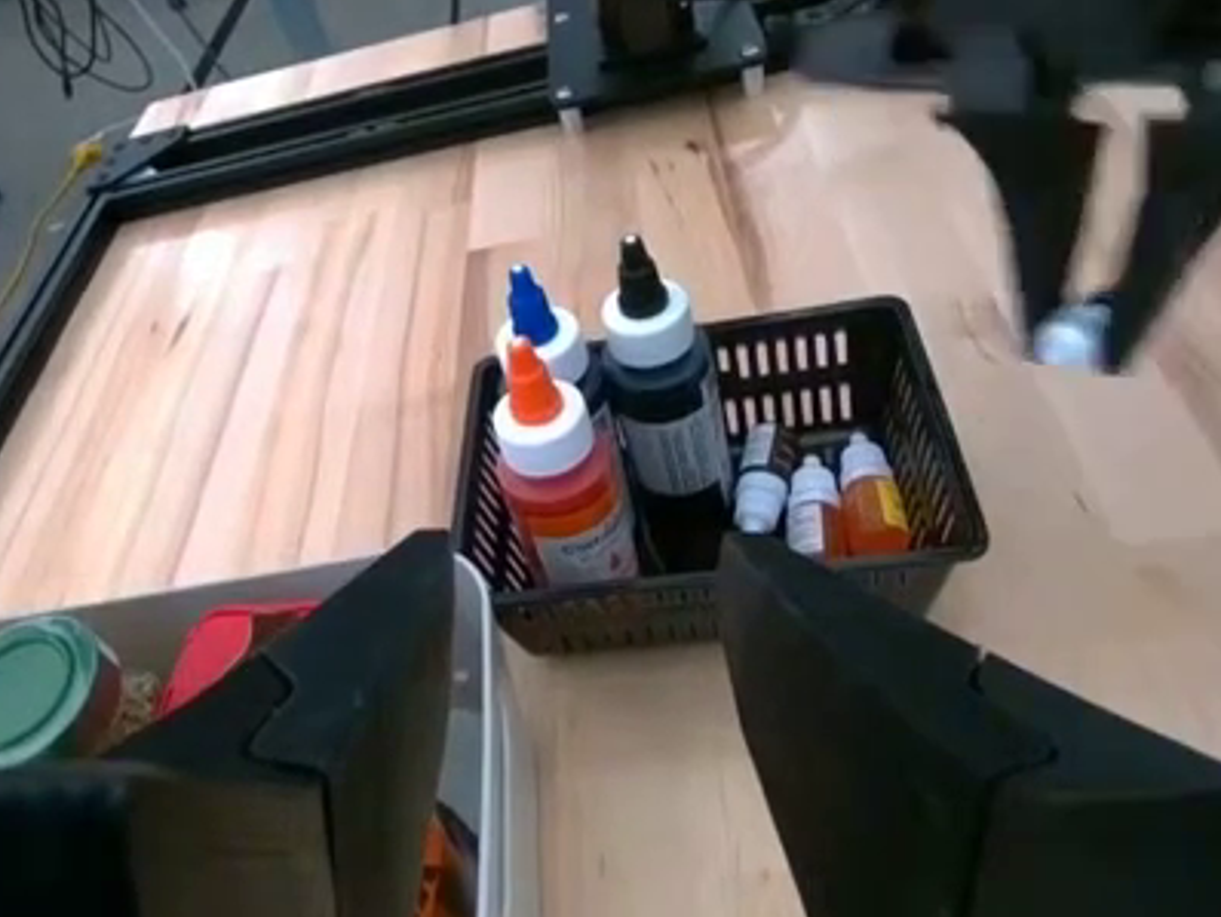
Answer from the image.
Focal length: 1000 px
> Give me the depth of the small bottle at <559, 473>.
11.3 in
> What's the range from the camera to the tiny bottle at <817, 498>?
13.2 in
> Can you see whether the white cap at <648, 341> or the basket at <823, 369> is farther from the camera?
the basket
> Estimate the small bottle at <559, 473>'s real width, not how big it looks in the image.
1.3 in
